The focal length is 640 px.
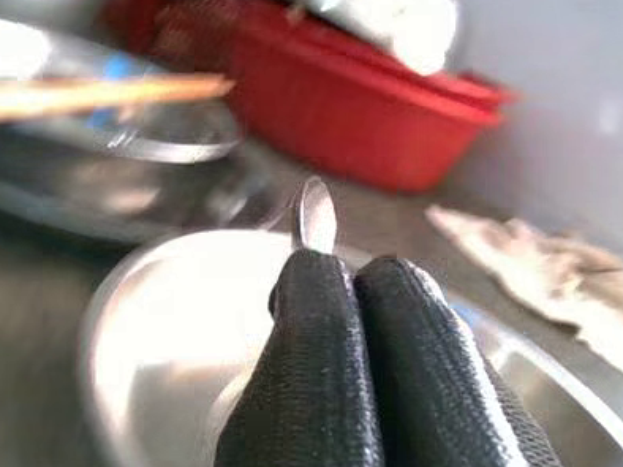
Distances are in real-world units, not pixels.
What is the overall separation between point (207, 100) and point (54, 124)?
130 millimetres

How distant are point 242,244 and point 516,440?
0.603 feet

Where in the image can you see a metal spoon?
(312, 214)

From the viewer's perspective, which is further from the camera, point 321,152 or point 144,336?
point 321,152

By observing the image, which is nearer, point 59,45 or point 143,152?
point 143,152

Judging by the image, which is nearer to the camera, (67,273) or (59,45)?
(67,273)

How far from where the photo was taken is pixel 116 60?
14.05 inches

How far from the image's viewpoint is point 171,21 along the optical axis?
66.1 centimetres

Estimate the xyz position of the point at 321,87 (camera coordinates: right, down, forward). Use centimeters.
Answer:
(0.8, -10.9, 47.6)

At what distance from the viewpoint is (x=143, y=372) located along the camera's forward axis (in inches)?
7.40

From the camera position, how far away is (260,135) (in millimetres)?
525

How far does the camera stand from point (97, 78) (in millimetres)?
346

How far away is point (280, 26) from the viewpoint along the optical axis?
0.47 meters

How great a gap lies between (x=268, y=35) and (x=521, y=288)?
26.0 cm

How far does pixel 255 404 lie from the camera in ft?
0.21

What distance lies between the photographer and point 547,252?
528mm

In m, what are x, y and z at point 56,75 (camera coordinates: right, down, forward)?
(-0.136, -0.084, 0.335)

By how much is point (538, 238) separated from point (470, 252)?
106mm
